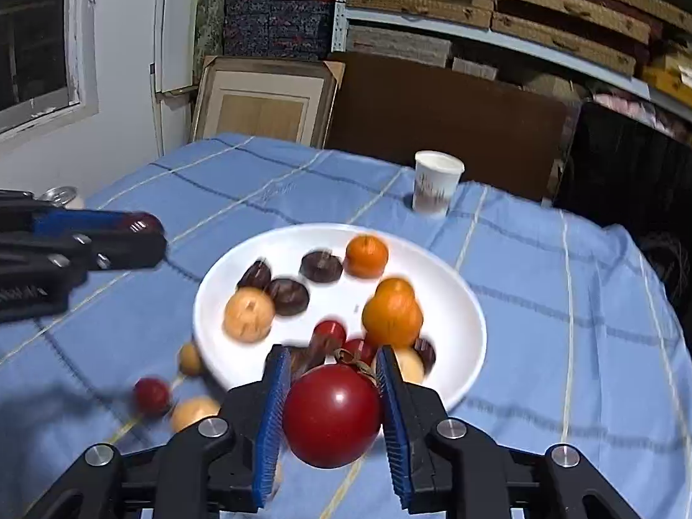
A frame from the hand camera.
### Suppose something hits the paper cup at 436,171 on the side opposite the red tomato at 332,406. Does the paper cup move right or left in the image?
left

### Tapping the red tomato at 332,406 on its right side as the camera sees it: will that move the red tomato at 332,406 away from the paper cup?
yes

### To hide the cherry tomato at 153,395, which half of the photo should you cover, the left or right?
left

### By the rule that equal-sized things look smaller with distance, which of two equal-sized objects at these positions would seem largest, the cherry tomato at 153,395 or the paper cup?
the cherry tomato

